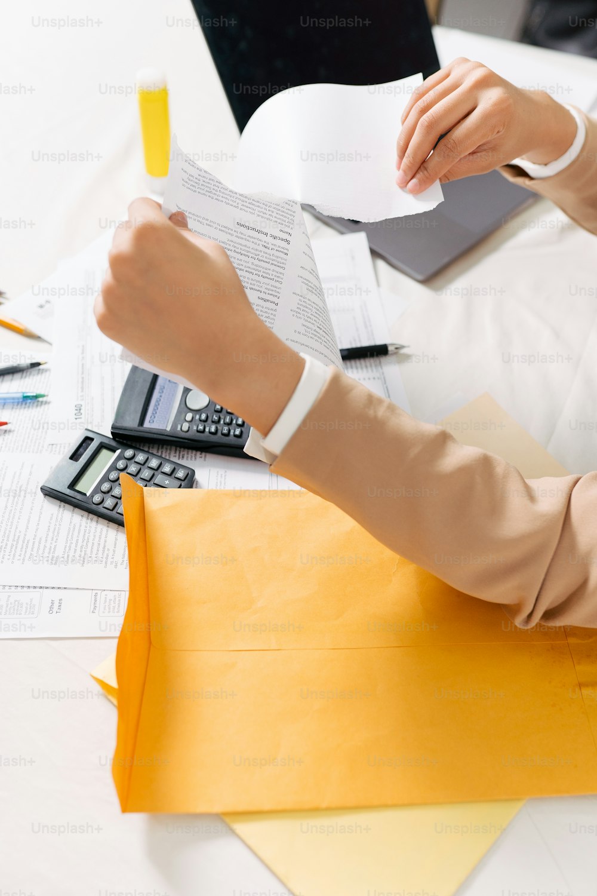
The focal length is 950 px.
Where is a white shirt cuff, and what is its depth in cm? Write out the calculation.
Position in the image: (290, 413)
Edge pixels: (258, 460), (324, 364)
Size in pixels = √((324 - 258)² + (460 - 364)²) = 116 px
Actual size ≈ 7.6 cm
Distance from the camera = focal length × actual size / size in pixels = 950 × 7.6 / 116 = 62.2 cm
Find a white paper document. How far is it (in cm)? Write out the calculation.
Position in the image: (256, 256)
Edge pixels: (172, 149), (340, 365)
Size in pixels = √((340 - 172)² + (365 - 149)²) = 274 px
Actual size ≈ 20.6 cm
Distance from the camera = focal length × actual size / size in pixels = 950 × 20.6 / 274 = 71.4 cm
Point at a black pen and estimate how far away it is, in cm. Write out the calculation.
Position in the image: (371, 350)
Edge pixels: (340, 355), (407, 346)
Size in pixels = √((407 - 340)² + (355 - 346)²) = 68 px
Actual size ≈ 6.2 cm
Distance from the camera = focal length × actual size / size in pixels = 950 × 6.2 / 68 = 86.6 cm
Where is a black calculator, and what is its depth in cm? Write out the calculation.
Position in the image: (104, 474)
Edge pixels: (46, 479), (193, 470)
Size in pixels = √((193 - 46)² + (479 - 470)²) = 147 px
Actual size ≈ 11.9 cm
Distance from the camera = focal length × actual size / size in pixels = 950 × 11.9 / 147 = 76.9 cm
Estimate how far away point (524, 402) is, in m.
0.850
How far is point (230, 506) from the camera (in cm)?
74.6
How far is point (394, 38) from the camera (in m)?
0.956
